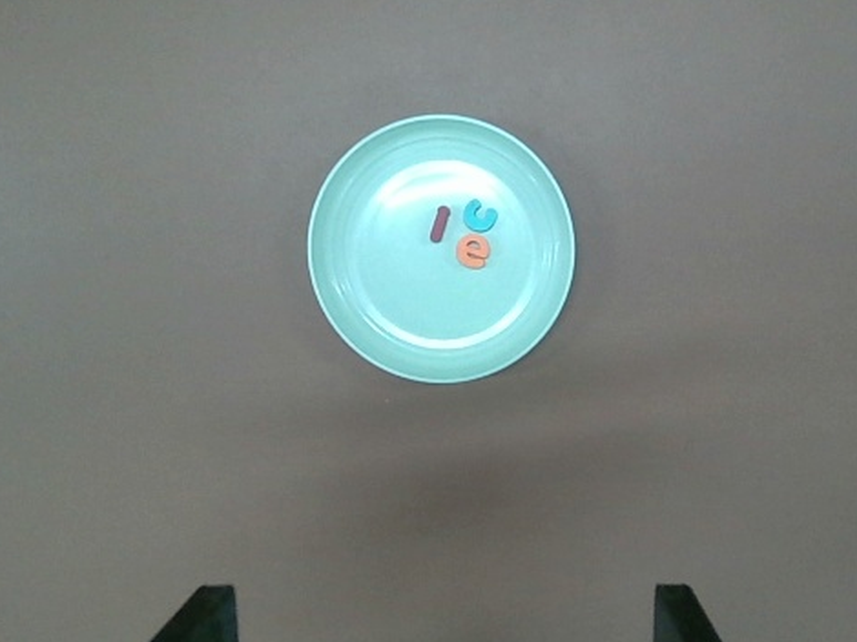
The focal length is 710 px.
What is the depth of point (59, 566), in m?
0.579
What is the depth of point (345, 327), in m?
0.533
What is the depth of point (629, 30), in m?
0.524
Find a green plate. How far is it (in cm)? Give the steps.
Pixel: (436, 316)
Endpoints: (441, 115), (441, 382)
Span in the image = 382 - 115 = 267 px
Actual span ≈ 19.7 cm
Distance from the camera = focal length · actual span / span in the image = 710 · 19.7 / 267 = 52.4 cm
